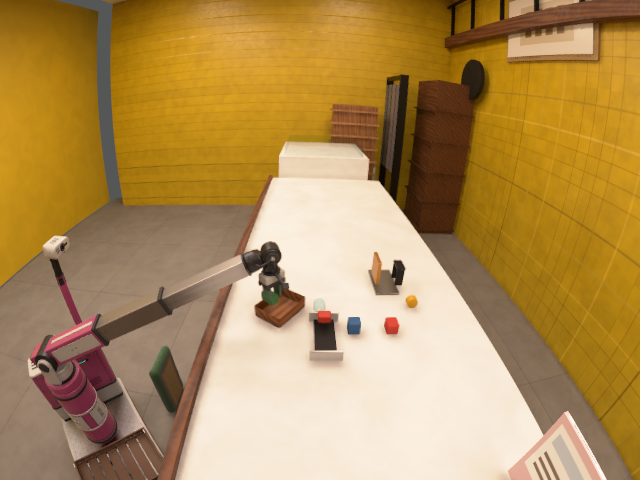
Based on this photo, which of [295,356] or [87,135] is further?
[87,135]

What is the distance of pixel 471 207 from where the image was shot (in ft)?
13.656

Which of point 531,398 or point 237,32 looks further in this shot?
point 237,32

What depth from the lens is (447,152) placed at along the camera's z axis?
4.122 meters

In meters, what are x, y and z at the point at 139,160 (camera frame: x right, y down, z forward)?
(-3.312, -1.459, 4.982)

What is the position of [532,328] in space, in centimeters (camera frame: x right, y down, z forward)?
(220.8, 92.0, 265.6)

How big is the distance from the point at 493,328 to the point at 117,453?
3227 mm

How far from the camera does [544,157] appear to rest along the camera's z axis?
2546mm

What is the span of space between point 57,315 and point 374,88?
538.5cm

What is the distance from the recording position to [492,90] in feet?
11.036

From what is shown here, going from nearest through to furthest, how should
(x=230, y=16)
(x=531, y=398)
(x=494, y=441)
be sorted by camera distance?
1. (x=494, y=441)
2. (x=531, y=398)
3. (x=230, y=16)

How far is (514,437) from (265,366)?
0.910m

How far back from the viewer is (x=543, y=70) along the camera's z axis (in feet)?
7.650

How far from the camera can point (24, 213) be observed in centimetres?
313.5

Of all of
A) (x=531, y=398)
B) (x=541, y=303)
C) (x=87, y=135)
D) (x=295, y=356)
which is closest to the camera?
(x=295, y=356)

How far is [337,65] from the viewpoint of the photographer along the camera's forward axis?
4.476 m

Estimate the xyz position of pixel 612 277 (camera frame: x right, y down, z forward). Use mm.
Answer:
(2299, 295, 1695)

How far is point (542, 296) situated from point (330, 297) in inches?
97.97

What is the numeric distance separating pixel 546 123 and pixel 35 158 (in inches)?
261.80

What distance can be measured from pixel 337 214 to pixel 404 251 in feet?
2.290

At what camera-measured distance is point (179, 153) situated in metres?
4.988

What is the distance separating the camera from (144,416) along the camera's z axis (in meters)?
1.705

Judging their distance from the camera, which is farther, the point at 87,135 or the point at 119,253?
the point at 87,135
